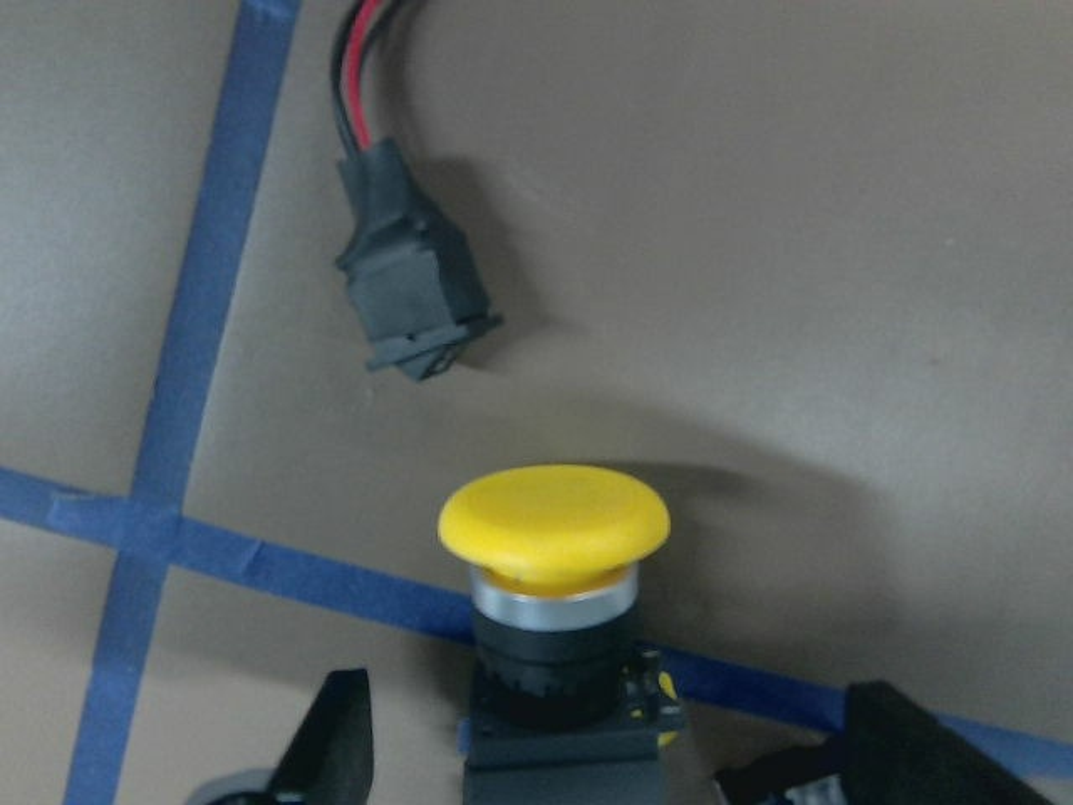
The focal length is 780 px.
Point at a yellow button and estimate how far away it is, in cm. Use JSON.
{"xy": [557, 527], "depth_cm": 12.5}
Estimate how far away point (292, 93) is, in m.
0.14
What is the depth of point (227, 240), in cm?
14.3
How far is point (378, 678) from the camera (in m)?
0.16
